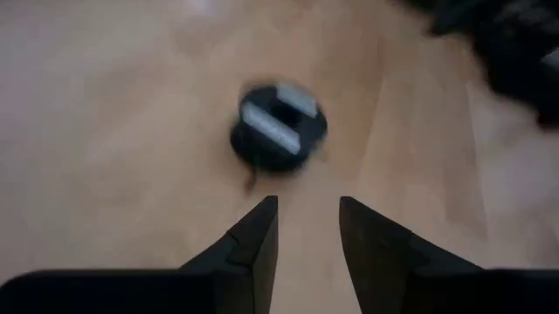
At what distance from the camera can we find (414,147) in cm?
28.4

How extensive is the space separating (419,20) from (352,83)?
0.303 m

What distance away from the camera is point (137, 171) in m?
0.174

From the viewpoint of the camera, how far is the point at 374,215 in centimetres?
8.6

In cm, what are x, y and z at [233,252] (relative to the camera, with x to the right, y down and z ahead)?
(-1.1, 2.1, 6.4)

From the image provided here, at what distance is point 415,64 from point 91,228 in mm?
418

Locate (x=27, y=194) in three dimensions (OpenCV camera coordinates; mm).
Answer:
(-133, 18, 146)

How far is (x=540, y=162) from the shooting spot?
1.166 ft

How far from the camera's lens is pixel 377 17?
0.445m

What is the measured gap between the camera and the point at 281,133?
7.25 inches

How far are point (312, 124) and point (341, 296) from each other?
113 millimetres

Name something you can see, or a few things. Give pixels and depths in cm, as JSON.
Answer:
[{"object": "short stub", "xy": [249, 181], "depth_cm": 19.8}]

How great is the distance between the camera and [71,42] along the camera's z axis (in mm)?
213

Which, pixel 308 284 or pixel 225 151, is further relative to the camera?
pixel 225 151

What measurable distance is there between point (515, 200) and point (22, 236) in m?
0.401

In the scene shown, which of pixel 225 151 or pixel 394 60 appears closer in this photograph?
pixel 225 151

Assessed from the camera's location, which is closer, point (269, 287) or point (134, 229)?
point (269, 287)

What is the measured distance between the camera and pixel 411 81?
0.362 m
